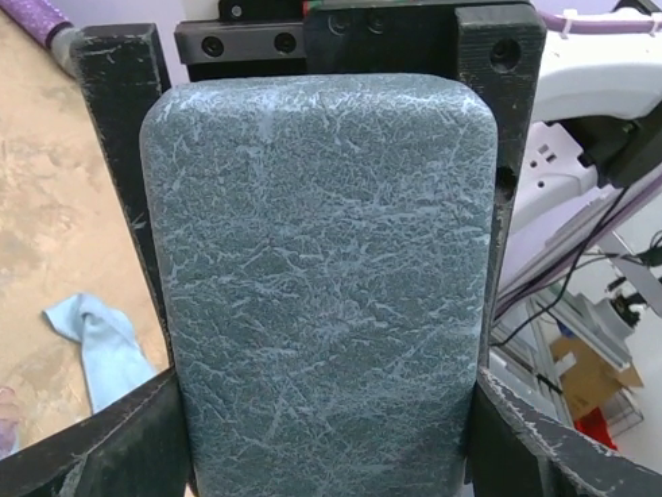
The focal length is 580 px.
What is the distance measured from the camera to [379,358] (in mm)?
122

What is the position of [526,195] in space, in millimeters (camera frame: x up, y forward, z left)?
(44, 474, -162)

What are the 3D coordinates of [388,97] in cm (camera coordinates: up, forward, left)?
(2.7, 10.7, -1.1)

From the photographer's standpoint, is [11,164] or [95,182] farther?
[95,182]

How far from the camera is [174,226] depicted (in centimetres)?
11.4

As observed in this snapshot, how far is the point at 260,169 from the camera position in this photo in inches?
4.33

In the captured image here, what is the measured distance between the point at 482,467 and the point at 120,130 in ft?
0.392

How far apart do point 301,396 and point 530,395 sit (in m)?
0.916

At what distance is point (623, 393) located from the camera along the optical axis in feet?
9.451

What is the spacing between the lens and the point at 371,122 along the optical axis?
107 millimetres

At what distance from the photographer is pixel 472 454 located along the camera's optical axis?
12.3 cm

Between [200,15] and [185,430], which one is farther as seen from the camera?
[200,15]

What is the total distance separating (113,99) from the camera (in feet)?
0.491

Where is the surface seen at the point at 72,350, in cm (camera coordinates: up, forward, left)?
(-7.7, 44.2, 19.5)

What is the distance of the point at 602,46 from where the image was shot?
0.366m

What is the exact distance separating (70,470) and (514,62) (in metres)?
0.132

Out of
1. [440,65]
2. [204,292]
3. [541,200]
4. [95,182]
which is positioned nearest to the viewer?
[204,292]

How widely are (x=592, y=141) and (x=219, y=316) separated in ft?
1.374

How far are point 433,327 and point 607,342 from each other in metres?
1.495

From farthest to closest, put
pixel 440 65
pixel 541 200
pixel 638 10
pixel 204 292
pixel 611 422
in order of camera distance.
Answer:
pixel 611 422 > pixel 541 200 > pixel 638 10 > pixel 440 65 > pixel 204 292

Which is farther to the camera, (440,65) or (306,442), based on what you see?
(440,65)

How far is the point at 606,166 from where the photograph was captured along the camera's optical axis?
46.1 centimetres

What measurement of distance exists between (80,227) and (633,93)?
18.44 inches
